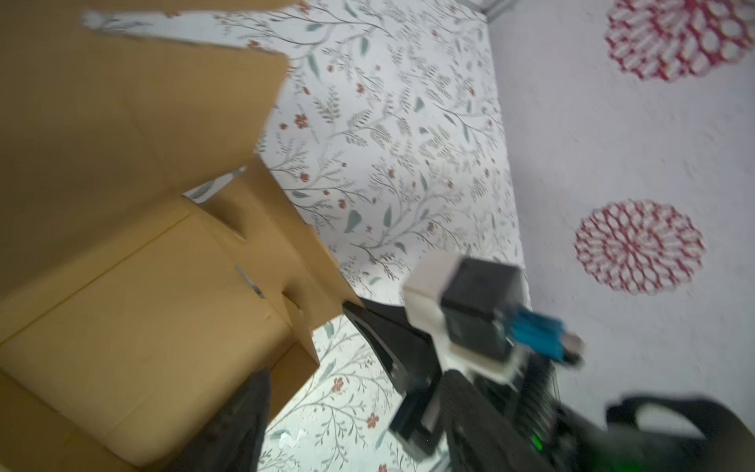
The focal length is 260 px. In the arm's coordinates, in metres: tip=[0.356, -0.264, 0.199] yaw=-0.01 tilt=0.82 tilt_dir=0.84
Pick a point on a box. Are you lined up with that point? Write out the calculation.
Box: pixel (161, 295)
Where the gripper would land if lowered vertically: (243, 311)
Error right in the picture: about -0.063 m
Error up in the picture: about 0.017 m
Picture right, in the arm's axes = (cos(yaw), sin(yaw)) = (cos(-0.01), sin(-0.01)) = (1.000, -0.010)
Picture up, in the arm's axes = (-sin(yaw), cos(yaw)) = (0.010, 1.000)
Move = error right * picture right + error up * picture up = -0.063 * (1.000, -0.010) + 0.017 * (0.010, 1.000) = (-0.063, 0.018) m
Goal = tip + move = (0.356, -0.264) + (-0.063, 0.018) = (0.293, -0.246) m
Length of the move = sqrt((-0.063)^2 + 0.018^2) = 0.066 m
Lined up (within 0.02 m)? 0.066 >= 0.02, so no
